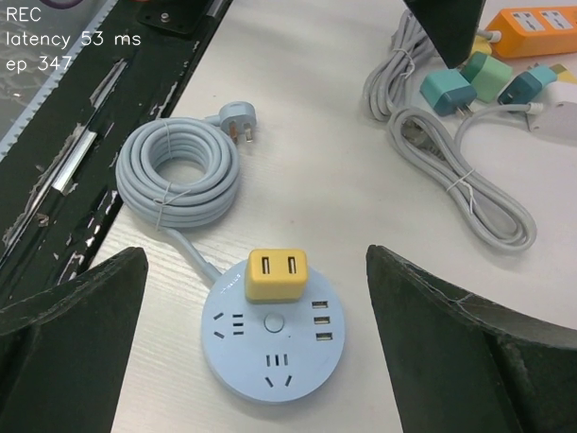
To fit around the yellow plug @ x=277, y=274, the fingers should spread 42 millimeters.
